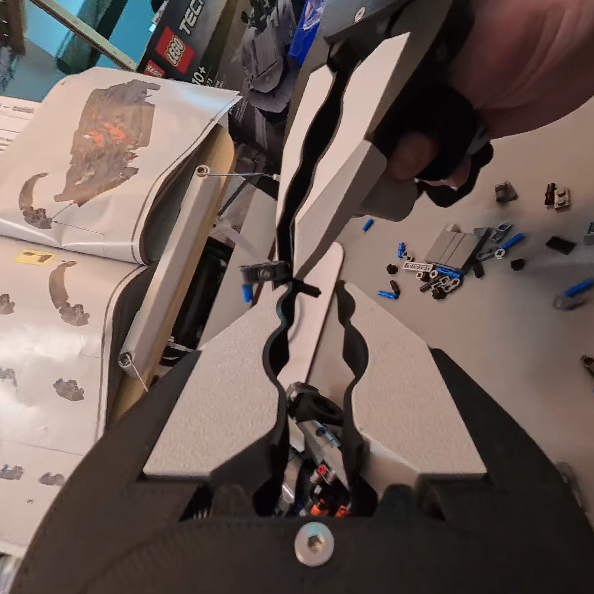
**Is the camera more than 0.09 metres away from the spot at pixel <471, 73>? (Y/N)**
Y

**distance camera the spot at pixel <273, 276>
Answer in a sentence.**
The camera sees the spot at pixel <273, 276> at a depth of 0.153 metres.

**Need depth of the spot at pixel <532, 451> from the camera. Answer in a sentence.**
The distance from the camera to the spot at pixel <532, 451> is 0.061 metres.

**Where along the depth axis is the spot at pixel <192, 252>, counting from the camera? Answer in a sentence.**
The distance from the camera to the spot at pixel <192, 252> is 0.332 metres.

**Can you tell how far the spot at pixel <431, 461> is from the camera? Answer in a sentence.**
The spot at pixel <431, 461> is at a depth of 0.061 metres.

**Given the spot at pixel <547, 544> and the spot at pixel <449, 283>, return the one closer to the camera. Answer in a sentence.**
The nearer to the camera, of the spot at pixel <547, 544> and the spot at pixel <449, 283>, is the spot at pixel <547, 544>.

